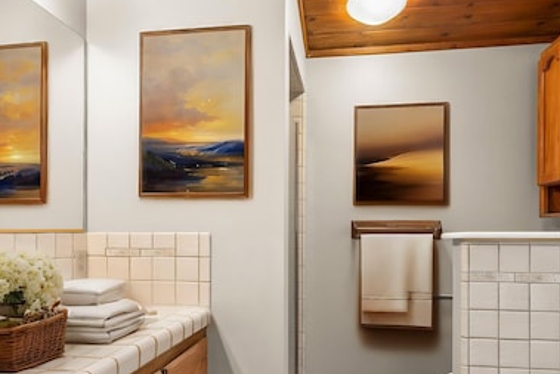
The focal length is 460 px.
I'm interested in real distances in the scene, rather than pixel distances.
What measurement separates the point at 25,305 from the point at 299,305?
1986mm

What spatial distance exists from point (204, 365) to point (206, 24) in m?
1.38

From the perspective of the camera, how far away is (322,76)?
298 cm

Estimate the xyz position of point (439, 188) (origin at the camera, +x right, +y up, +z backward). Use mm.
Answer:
(956, -16, -2768)

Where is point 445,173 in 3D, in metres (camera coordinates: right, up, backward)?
(0.99, 0.07, -2.78)

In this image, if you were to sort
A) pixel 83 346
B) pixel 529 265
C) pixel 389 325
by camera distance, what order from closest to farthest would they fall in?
pixel 83 346, pixel 529 265, pixel 389 325

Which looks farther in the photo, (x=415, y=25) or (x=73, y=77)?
(x=415, y=25)

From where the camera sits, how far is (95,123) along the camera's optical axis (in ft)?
6.60

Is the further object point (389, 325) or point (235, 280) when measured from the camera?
point (389, 325)

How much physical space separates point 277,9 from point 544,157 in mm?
1672

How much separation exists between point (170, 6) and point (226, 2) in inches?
9.5

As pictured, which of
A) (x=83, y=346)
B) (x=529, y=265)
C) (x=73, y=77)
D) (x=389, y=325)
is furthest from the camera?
(x=389, y=325)

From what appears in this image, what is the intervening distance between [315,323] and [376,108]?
1.39 m

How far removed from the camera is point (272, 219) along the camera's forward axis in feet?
6.05

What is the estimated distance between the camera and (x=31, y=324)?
1001mm

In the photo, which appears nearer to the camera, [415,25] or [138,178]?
[138,178]

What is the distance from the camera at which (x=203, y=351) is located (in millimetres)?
1747

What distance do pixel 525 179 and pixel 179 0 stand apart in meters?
2.14

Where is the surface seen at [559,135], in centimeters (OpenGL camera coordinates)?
(140, 25, -234)

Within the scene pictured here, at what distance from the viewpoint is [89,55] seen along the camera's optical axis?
2.04 meters

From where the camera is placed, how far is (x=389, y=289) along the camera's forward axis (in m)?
2.67

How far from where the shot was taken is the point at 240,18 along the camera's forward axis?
6.35 ft

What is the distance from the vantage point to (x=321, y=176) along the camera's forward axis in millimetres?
2918
